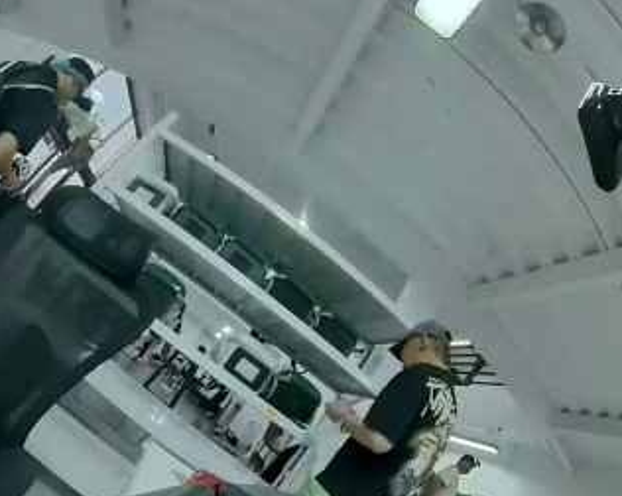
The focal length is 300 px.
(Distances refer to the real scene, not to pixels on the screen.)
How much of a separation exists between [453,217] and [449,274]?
605mm

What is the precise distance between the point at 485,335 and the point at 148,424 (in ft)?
10.189

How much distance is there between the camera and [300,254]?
6.336 feet

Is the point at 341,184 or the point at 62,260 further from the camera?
the point at 341,184

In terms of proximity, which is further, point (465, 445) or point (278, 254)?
point (465, 445)

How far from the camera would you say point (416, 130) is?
220.0cm

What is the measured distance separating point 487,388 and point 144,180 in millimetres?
4941

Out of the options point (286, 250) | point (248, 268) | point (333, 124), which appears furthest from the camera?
point (333, 124)

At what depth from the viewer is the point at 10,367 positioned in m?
0.394

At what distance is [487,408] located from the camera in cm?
421.7

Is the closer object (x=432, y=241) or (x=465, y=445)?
(x=432, y=241)

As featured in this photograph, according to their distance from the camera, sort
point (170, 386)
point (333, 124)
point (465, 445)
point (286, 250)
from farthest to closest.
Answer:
point (465, 445) > point (170, 386) > point (333, 124) > point (286, 250)

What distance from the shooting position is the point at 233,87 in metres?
2.612

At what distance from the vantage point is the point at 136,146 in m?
1.531

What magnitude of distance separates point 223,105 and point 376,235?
182.3 centimetres

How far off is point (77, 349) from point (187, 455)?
101.1 cm

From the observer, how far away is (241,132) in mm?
2799

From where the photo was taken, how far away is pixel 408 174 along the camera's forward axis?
2.506 meters

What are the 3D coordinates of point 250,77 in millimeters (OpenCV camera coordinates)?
(-416, -1440, 2469)

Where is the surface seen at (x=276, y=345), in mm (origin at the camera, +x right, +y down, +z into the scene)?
(-229, 697, 2096)

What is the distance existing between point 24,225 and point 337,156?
2.445 meters

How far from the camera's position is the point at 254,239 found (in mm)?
2074

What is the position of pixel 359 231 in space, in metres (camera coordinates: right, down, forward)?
(0.420, -0.150, 2.769)
